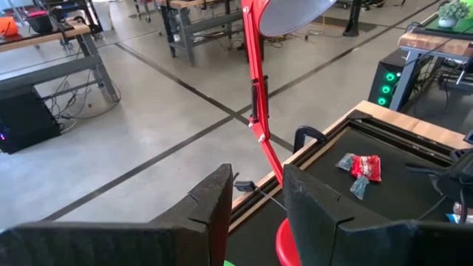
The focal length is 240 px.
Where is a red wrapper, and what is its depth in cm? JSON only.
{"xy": [366, 163], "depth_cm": 63.5}
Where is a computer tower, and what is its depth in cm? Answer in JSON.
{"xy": [28, 124], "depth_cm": 226.2}
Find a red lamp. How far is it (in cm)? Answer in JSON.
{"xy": [273, 17], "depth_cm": 27.9}
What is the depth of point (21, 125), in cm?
223.9
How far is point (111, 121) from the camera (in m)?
2.564
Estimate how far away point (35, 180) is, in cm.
194.2
